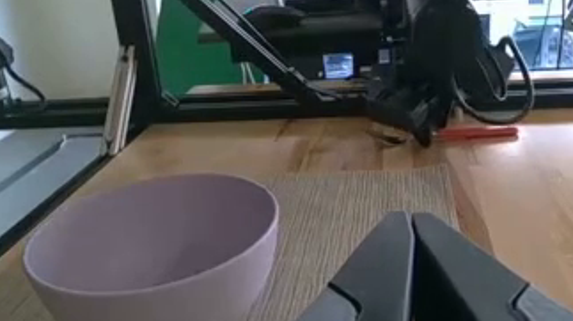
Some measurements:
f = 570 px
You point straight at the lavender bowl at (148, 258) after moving 16.5 cm to the left and 17.4 cm down.
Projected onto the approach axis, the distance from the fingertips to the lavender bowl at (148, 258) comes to 26.3 cm.
